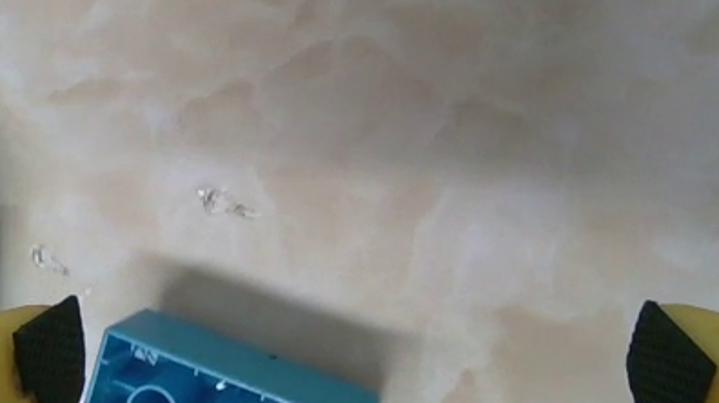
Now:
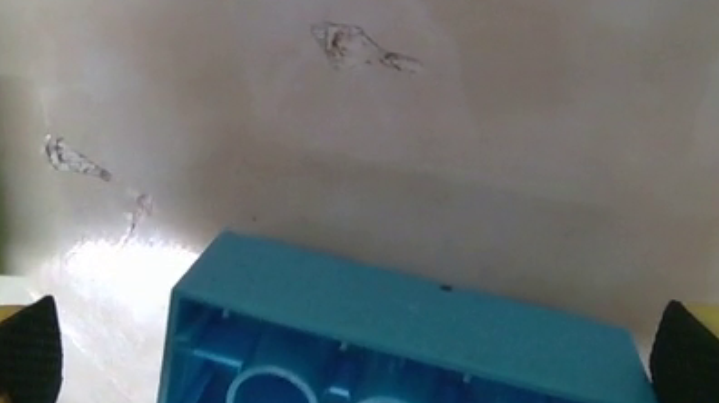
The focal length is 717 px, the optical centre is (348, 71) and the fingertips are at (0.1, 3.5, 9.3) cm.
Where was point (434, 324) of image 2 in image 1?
[256, 369]
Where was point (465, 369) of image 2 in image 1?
[268, 395]
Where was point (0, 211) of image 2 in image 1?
out of view
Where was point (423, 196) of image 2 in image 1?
[255, 296]
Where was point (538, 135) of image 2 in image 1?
[320, 262]
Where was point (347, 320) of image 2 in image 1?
[204, 359]
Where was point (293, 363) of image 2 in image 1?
[167, 385]
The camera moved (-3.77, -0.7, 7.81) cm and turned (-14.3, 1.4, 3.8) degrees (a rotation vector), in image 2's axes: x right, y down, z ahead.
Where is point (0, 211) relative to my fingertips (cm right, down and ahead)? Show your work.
Same point in image 1: out of view, so can't triangulate
Depth by eye ≈ 12.4 cm
Right of the camera = (x − centre x) × depth ÷ focal length = (0 − 348) × 12.4 ÷ 717 = -6.0 cm
Down from the camera = (y − centre y) × depth ÷ focal length = (211 − 71) × 12.4 ÷ 717 = 2.4 cm
From the fingertips = (right, down, depth) − fingertips = (-6.0, 2.4, 12.4) − (0.1, 3.5, 9.3) = (-6.1, -1.1, 3.1) cm
Between the fingers? no
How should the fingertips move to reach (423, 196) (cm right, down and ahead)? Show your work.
Same point in image 1: (255, 296)
Lens distortion: small
With the camera's turn undone = (255, 296) rotated by (14.3, -1.4, -3.8) degrees = (250, 117)
Disparity in x = 250 − 423 = -173 px
Pixels from centre = 250 − 348 = -98 px
Depth = (focal length × move right − pixels from centre × move ahead) ÷ disparity = (717 × (-3.77) − (-98) × 7.81) ÷ (-173) = (-2703.09 − (-765.38)) ÷ (-173) = -1937.71 ÷ (-173) = 11.2 cm
Right of the camera = (x − centre x) × depth ÷ focal length = (423 − 348) × 11.2 ÷ 717 = 1.2 cm
Down from the camera = (y − centre y) × depth ÷ focal length = (196 − 71) × 11.2 ÷ 717 = 2.0 cm
From the fingertips = (right, down, depth) − fingertips = (1.2, 2.0, 11.2) − (0.1, 3.5, 9.3) = (1.1, -1.5, 1.9) cm
Between the fingers? no
